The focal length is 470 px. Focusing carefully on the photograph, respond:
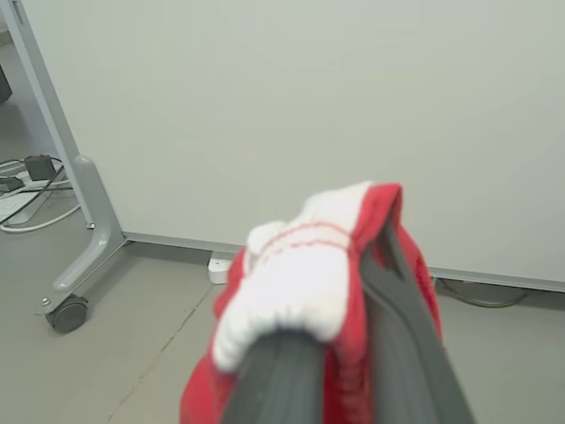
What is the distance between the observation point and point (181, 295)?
88.4 centimetres

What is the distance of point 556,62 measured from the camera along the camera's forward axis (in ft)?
1.579

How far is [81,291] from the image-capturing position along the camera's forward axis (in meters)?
0.938

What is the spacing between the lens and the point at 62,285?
845 millimetres

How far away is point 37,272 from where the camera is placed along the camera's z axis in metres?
1.019

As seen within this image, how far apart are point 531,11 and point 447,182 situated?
0.800 ft

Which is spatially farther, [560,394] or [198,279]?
[198,279]

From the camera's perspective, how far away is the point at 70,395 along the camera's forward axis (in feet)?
2.444

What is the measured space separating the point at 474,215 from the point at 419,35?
0.881 feet

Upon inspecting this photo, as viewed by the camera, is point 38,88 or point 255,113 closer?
point 255,113

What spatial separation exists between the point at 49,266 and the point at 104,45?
0.526 meters

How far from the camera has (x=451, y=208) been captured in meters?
0.644

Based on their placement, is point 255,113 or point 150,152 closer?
point 255,113

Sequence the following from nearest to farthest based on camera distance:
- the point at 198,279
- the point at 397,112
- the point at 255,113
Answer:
the point at 397,112
the point at 255,113
the point at 198,279

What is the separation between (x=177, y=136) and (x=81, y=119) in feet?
0.586

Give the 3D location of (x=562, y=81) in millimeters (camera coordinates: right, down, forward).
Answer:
(326, -152, 490)

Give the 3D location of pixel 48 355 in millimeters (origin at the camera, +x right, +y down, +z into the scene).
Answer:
(-376, 232, 817)

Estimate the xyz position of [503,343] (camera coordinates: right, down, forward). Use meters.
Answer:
(0.337, 0.203, 0.677)

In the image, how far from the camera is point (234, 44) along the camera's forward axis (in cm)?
62.4

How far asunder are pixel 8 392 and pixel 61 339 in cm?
10.6

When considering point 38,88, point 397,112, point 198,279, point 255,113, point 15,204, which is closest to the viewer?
point 397,112

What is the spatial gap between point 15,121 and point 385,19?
5.523 ft

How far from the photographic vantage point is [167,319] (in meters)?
0.840
